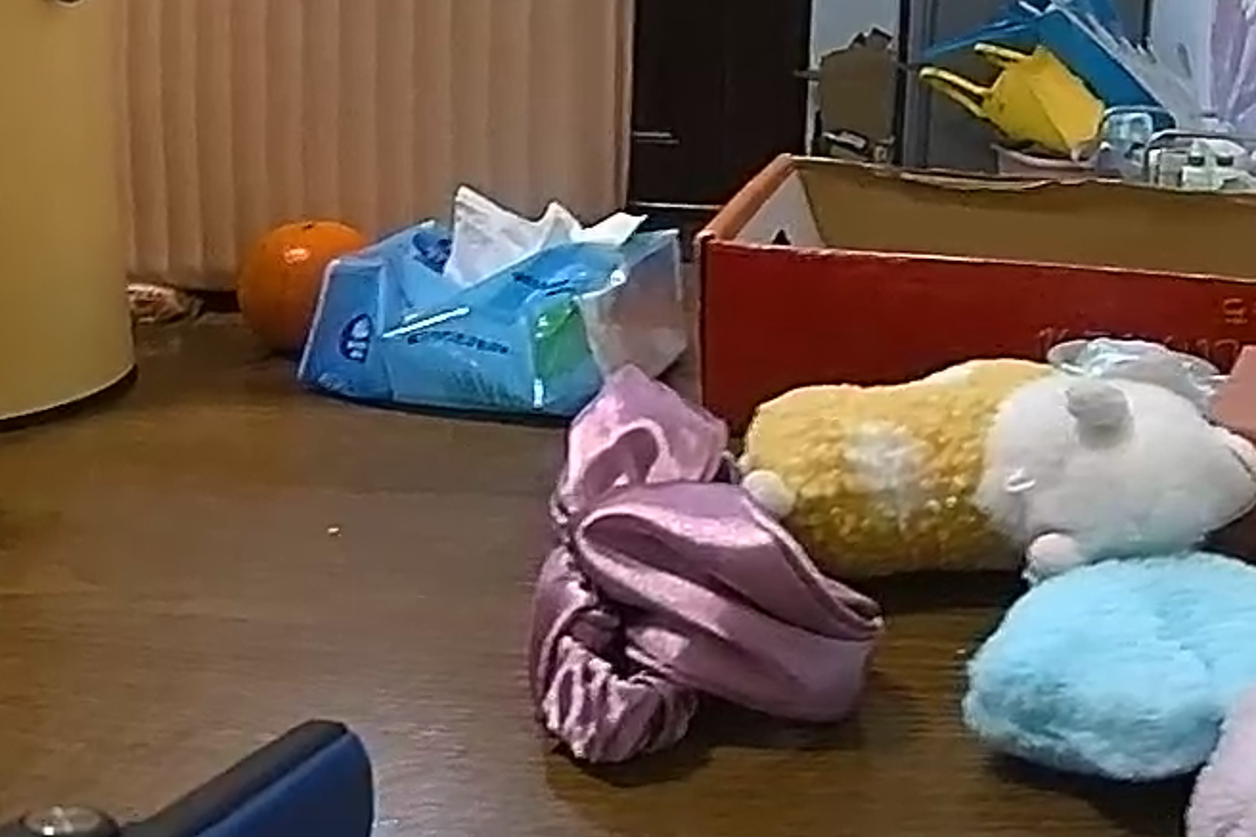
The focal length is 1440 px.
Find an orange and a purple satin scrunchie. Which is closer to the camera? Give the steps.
Orange: pixel (299, 272), depth ≈ 57.1 cm
Purple satin scrunchie: pixel (678, 600), depth ≈ 30.7 cm
Compare the depths: 30.7 < 57.1
Answer: purple satin scrunchie
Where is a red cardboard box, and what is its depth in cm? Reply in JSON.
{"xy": [1031, 294], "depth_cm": 48.3}
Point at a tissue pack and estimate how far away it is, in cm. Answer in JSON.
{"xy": [496, 330], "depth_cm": 51.4}
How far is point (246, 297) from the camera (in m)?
0.575
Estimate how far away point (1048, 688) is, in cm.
29.2
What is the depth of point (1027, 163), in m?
2.889
